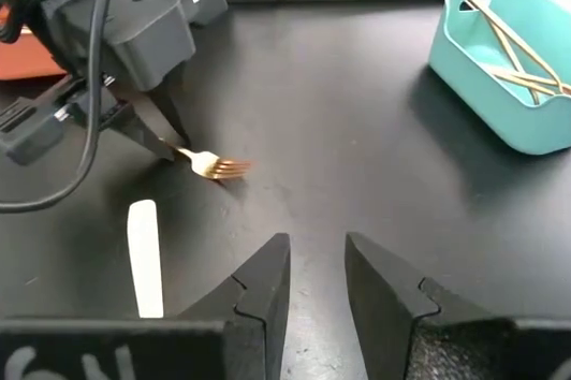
Ignoring sideways offset, the teal bin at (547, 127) is ahead of the fingertips along the tool axis by 23.2 cm.
For alignment with the teal bin, the direction of travel is right.
The gold fork at (216, 169) sits 19.9 cm from the gripper's fingertips.
